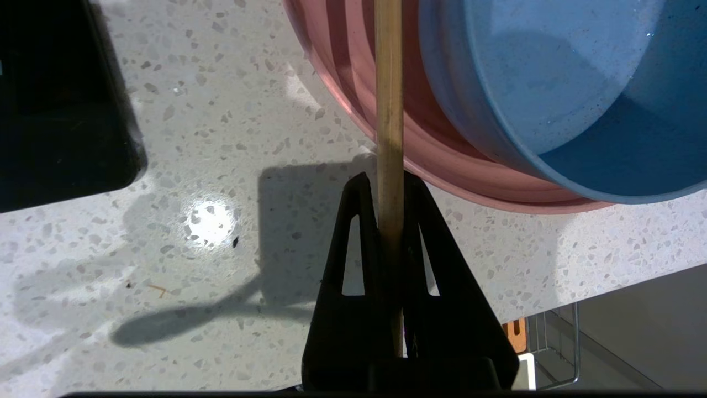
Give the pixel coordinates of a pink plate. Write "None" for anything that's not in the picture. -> [433, 151]
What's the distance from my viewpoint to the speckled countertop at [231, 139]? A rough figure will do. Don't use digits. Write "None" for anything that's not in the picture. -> fourteen centimetres
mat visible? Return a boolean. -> false
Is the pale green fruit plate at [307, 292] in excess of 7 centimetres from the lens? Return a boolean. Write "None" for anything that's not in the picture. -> None
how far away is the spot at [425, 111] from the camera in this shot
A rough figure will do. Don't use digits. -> fourteen centimetres
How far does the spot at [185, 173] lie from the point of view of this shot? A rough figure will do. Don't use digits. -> fourteen centimetres
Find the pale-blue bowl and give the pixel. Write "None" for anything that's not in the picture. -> [552, 83]
